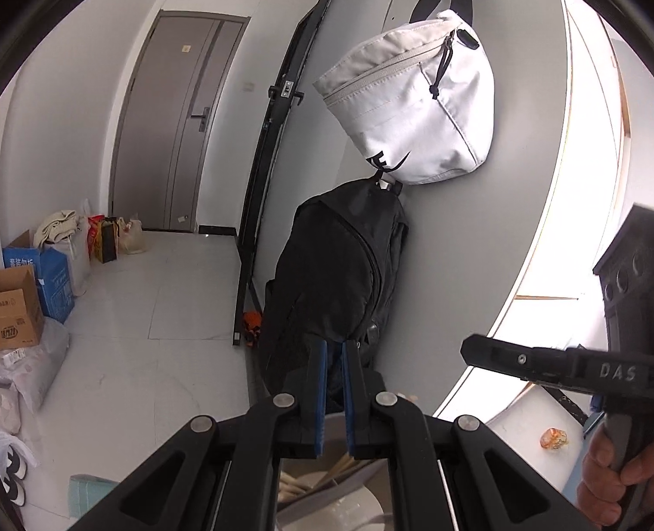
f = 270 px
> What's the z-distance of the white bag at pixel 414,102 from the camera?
24.7 centimeters
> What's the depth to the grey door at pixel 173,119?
166.5 centimeters
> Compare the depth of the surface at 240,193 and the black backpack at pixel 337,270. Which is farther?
the surface at 240,193
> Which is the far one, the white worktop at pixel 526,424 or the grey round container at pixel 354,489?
the white worktop
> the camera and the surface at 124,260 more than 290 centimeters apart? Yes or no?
no
